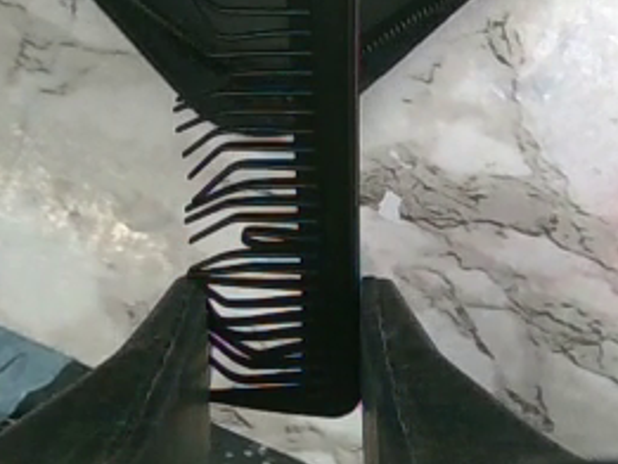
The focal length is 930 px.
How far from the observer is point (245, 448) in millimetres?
254

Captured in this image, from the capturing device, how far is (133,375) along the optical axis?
0.103m

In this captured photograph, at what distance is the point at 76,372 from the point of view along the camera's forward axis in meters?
0.264

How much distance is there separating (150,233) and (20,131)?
0.140 ft

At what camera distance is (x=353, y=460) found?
252 millimetres

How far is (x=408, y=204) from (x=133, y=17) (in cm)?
8.4

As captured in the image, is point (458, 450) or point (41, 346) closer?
point (458, 450)

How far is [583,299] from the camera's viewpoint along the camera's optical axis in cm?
24.3

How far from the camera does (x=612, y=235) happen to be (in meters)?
0.240

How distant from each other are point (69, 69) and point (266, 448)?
0.370ft

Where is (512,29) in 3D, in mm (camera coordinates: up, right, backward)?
(51, 52, -233)

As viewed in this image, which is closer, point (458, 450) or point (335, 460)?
point (458, 450)

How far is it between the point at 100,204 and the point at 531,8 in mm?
122

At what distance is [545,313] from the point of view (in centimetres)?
24.4

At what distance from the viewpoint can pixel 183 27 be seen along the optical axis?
0.230m

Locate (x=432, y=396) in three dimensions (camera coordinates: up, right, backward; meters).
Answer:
(-0.016, 0.012, -0.094)

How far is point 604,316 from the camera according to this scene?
243mm

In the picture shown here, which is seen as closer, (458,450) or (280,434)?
(458,450)

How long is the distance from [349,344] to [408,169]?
4.21 inches

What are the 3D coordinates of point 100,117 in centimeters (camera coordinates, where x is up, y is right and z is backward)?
(3.0, -5.4, -24.0)
